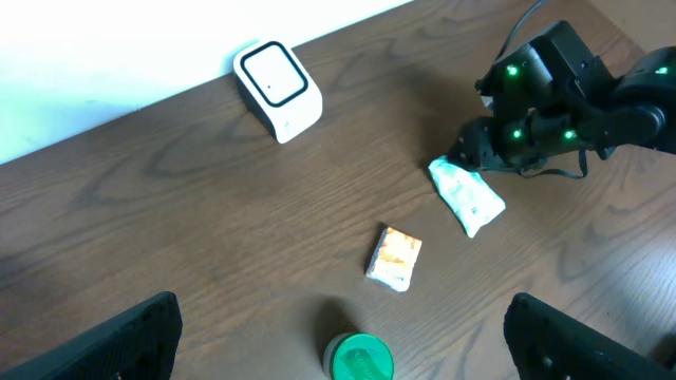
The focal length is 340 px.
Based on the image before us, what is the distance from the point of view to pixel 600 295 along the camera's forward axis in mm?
523

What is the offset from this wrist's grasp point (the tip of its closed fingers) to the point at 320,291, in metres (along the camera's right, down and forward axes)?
(-0.026, 0.101, 0.362)

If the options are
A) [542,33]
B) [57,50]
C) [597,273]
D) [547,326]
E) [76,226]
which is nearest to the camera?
[547,326]

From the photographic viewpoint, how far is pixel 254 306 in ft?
1.432

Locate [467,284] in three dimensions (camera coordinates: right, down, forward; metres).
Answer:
(0.183, 0.136, 0.494)

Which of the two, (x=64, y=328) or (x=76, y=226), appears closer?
(x=64, y=328)

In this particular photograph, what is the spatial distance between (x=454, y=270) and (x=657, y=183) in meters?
0.455

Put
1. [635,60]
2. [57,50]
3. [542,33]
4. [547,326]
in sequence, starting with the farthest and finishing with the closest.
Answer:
[635,60]
[57,50]
[542,33]
[547,326]

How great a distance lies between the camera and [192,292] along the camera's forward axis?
1.412 ft

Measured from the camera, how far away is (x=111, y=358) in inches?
2.84

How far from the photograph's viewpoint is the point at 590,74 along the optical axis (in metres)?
0.311

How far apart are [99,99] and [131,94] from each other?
0.130ft

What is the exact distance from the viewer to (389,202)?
521mm

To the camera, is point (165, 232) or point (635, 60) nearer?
point (165, 232)

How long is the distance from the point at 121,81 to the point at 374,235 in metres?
0.404

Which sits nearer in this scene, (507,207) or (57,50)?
(57,50)

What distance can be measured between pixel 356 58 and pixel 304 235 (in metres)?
0.338

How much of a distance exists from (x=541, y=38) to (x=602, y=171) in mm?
433

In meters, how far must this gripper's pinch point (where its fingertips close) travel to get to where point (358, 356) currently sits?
0.298

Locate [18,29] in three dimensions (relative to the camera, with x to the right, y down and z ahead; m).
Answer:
(-0.322, -0.161, 0.341)

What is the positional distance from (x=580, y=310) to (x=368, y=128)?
0.426 metres

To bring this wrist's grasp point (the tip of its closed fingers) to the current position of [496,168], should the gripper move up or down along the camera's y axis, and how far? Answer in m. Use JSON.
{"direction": "up", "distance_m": 0.061}

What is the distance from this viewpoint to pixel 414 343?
452 millimetres

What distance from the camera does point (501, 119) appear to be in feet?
1.361

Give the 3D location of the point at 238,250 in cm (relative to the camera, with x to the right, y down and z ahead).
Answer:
(-13.7, 8.1, 45.9)

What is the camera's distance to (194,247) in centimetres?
45.1

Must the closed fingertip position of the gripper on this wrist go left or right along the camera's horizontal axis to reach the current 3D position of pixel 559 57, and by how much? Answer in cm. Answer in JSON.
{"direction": "right", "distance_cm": 19.7}
